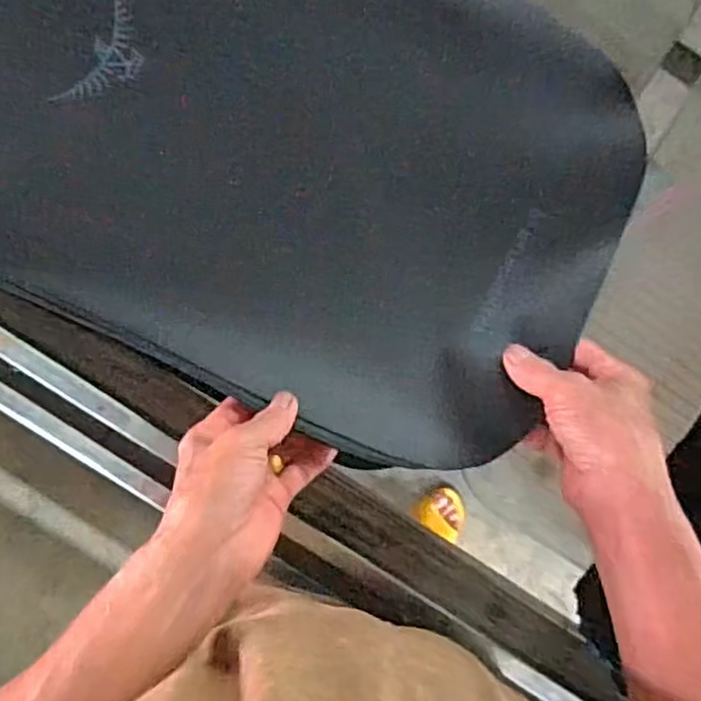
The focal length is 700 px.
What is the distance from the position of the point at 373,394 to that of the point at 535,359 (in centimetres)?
10.5

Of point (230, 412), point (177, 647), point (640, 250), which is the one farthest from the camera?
point (640, 250)

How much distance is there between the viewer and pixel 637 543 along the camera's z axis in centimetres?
37.2

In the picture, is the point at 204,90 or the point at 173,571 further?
the point at 204,90

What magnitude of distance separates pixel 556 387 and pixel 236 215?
0.234m

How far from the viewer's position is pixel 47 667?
319mm

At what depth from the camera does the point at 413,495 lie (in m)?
1.175

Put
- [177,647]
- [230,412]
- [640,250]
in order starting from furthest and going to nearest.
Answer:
[640,250] → [230,412] → [177,647]

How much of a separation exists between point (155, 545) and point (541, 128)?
1.209 ft

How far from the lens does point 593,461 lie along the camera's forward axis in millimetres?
394

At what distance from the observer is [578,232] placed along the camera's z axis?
19.32 inches

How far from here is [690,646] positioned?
352 millimetres

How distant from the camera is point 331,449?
43.9 cm

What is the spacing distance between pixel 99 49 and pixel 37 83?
47mm

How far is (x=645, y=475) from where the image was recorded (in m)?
0.378

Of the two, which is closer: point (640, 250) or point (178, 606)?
point (178, 606)

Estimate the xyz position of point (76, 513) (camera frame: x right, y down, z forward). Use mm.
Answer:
(-466, 275, 1147)

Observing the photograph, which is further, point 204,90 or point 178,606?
point 204,90

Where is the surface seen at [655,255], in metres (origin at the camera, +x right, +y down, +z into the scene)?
(0.211, -0.067, 0.507)

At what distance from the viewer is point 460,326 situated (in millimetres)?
475

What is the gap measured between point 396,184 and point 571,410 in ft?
0.637

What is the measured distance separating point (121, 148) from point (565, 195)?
1.000 feet

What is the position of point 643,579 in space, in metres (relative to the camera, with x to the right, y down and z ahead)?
(0.147, 0.116, 0.369)
